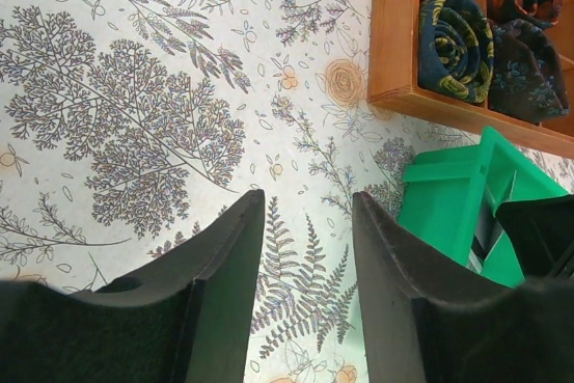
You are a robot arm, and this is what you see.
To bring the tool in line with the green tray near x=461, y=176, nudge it right.
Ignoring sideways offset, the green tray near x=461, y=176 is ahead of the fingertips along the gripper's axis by 10.9 centimeters.
